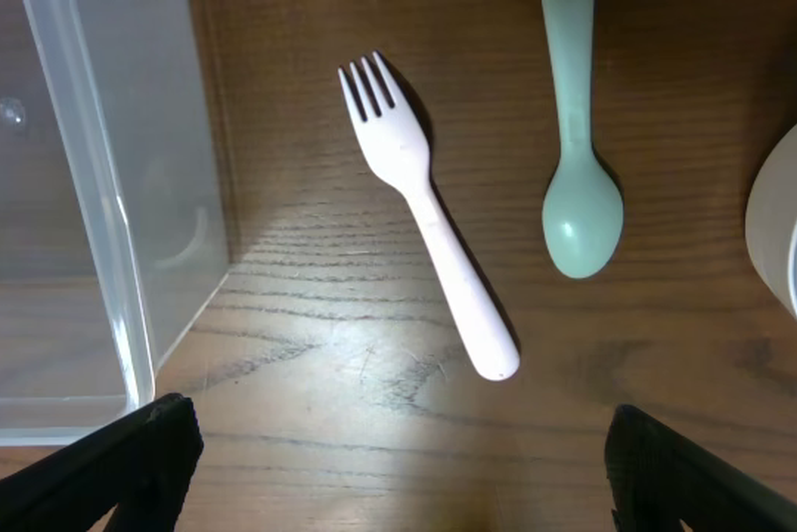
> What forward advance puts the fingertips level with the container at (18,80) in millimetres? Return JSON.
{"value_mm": 139}
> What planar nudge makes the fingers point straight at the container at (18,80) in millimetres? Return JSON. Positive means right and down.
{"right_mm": -158, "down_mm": -59}
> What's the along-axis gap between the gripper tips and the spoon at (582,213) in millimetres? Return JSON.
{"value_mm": 119}
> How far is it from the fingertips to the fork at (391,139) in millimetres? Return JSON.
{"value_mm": 128}
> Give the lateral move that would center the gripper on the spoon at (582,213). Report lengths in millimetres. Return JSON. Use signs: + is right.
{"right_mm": 77}
